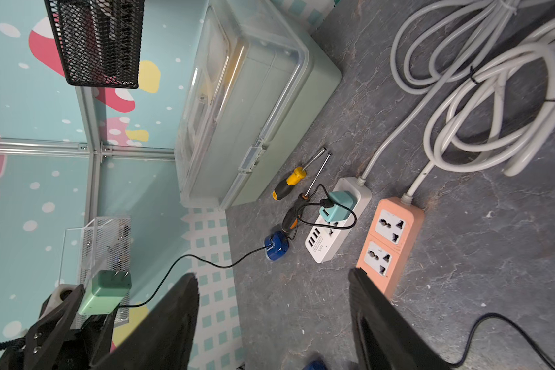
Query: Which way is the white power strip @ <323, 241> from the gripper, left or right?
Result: Looks like right.
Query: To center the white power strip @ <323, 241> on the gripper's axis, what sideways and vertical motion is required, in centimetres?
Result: Move 9.4 cm to the right and 20.8 cm down.
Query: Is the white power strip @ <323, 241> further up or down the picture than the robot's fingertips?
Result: In the picture, the white power strip @ <323, 241> appears further up.
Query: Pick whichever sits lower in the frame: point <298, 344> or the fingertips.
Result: Point <298, 344> is lower in the frame.
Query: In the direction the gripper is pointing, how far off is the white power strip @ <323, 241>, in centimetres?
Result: Around 24.3 cm to go.
